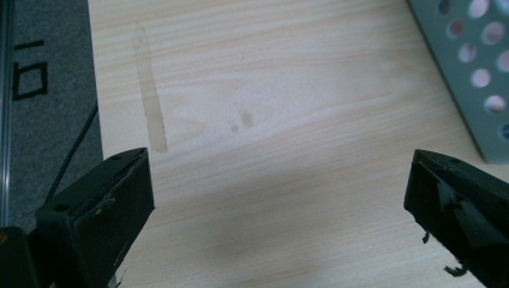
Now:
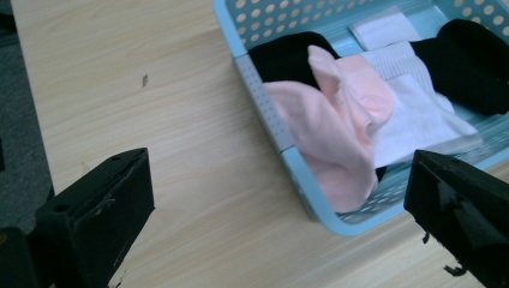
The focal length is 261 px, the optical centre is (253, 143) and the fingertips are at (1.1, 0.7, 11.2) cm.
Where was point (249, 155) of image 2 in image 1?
[385, 48]
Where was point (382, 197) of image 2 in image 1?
out of view
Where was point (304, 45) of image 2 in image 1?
out of view
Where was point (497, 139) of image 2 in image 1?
out of view
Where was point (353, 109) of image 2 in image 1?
out of view
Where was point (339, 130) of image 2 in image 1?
out of view
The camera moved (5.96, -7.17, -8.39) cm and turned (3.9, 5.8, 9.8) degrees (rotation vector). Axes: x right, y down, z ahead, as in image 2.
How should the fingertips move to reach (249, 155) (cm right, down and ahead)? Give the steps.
Match in image 1: (385, 48)
Lens distortion: small
Without the rotation = (385, 48) rotated by (-3.9, -5.8, -9.8) degrees = (336, 54)
Disparity in y = 54 - 155 = -101 px
Pixels from centre = 54 - 143 = -89 px
Depth = (focal length · move down - pixels from centre · move ahead) / disparity = (261 · (-7.17) - (-89) · (-8.39)) / (-101) = (-1871.37 - 746.71) / (-101) = -2618.08 / (-101) = 25.9 cm
Right of the camera = (x - centre x) · depth / focal length = (249 - 253) · 25.9 / 261 = -0.4 cm
Down from the camera = (y - centre y) · depth / focal length = (155 - 143) · 25.9 / 261 = 1.2 cm
Offset = (right, down, depth) - fingertips = (-0.4, 1.2, 25.9) - (1.1, 0.7, 11.2) = (-1.5, 0.5, 14.7) cm
Would the fingertips close on that exact spot? no
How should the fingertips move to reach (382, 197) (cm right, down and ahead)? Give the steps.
Match in image 1: out of view, so can't triangulate
Estimated depth ≈ 20.6 cm
Right of the camera = (x - centre x) · depth / focal length = (382 - 253) · 20.6 / 261 = 10.2 cm
Down from the camera = (y - centre y) · depth / focal length = (197 - 143) · 20.6 / 261 = 4.3 cm
Offset = (right, down, depth) - fingertips = (10.2, 4.3, 20.6) - (1.1, 0.7, 11.2) = (9.1, 3.6, 9.4) cm
Would the fingertips close on that exact spot? no
